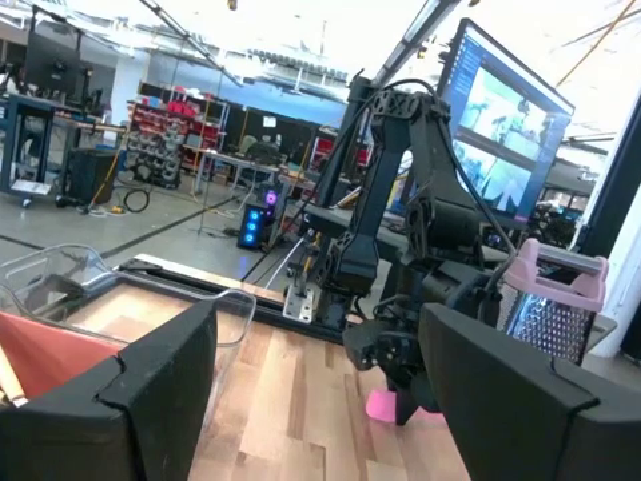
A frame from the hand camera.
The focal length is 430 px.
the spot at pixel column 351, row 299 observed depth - 0.74 m
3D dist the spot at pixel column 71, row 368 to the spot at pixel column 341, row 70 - 5.07 m
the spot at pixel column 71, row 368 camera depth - 0.37 m
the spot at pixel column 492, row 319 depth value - 0.44 m
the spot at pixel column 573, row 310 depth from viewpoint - 0.60 m
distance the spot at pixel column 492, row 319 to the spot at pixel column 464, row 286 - 0.04 m
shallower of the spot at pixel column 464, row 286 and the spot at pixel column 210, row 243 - the spot at pixel column 464, row 286
